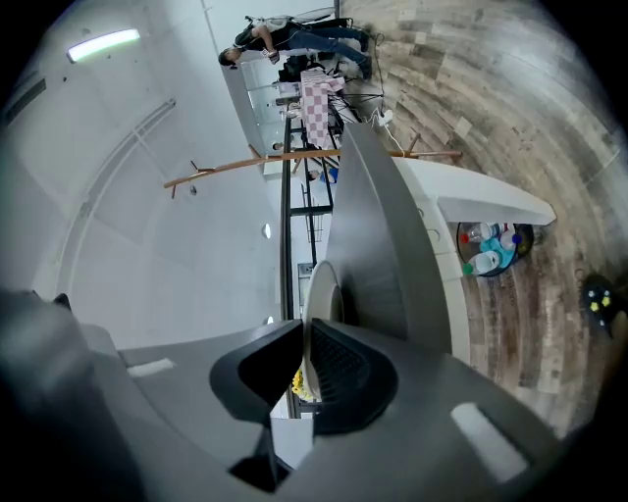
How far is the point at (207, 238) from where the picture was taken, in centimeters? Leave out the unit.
334.7

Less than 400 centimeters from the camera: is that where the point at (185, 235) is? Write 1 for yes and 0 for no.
1

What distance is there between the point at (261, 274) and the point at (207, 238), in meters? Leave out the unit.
2.819

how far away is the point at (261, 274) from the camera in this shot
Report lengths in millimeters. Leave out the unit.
5776

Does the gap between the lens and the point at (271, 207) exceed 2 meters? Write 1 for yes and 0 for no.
1

